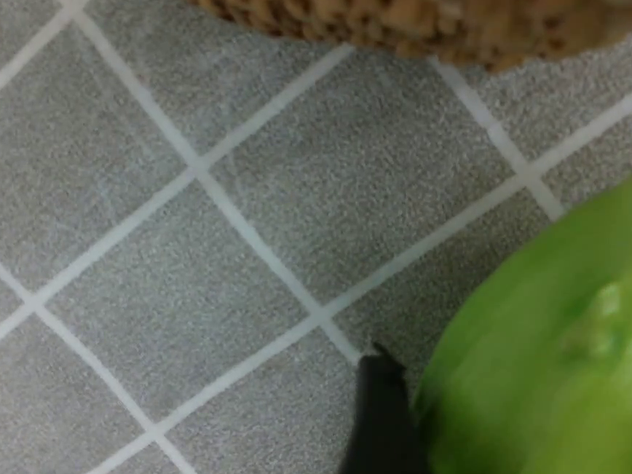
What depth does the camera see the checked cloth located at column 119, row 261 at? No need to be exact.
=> 132 mm
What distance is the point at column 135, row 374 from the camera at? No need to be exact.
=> 138 mm
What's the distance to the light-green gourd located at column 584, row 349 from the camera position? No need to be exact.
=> 83 mm
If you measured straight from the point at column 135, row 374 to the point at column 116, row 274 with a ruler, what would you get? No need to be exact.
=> 22 mm
